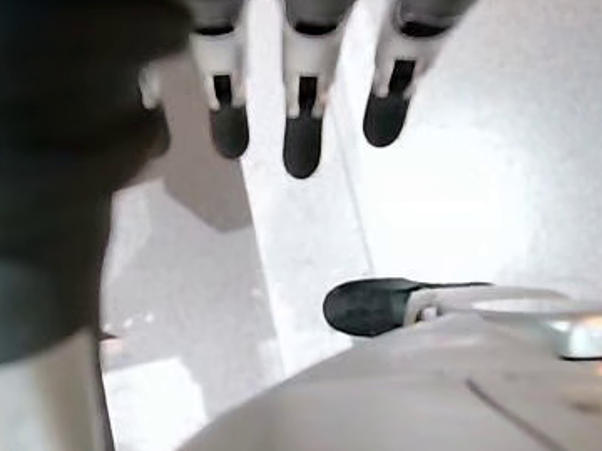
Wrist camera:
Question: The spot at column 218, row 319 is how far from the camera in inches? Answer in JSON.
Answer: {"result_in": 26.5}

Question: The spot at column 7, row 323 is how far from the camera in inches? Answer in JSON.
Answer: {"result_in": 2.4}

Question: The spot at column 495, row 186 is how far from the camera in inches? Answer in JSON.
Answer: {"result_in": 24.8}

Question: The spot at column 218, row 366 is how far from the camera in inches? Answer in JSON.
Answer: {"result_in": 26.1}

